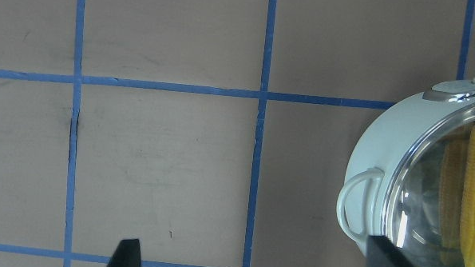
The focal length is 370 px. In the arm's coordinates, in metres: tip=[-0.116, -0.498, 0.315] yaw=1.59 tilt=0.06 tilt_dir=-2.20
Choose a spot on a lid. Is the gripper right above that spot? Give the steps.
Lid: pixel (429, 200)
Spot straight below the gripper: (243, 140)
Gap right in the image ≈ 0.219 m
Gap up in the image ≈ -0.065 m
Image right, in the arm's axes = (cos(yaw), sin(yaw)) = (cos(1.59), sin(1.59)) = (-0.019, 1.000)
Image up, in the arm's axes = (-sin(yaw), cos(yaw)) = (-1.000, -0.019)
Move = gap right × image right + gap up × image up = 0.219 × (-0.019, 1.000) + (-0.065) × (-1.000, -0.019) = (0.061, 0.220) m
Goal = tip + move = (-0.116, -0.498) + (0.061, 0.220) = (-0.055, -0.278) m
Length of the move = √(0.061² + 0.220²) = 0.228 m
Lined up (within 0.02 m)? 0.228 ≥ 0.02, so no
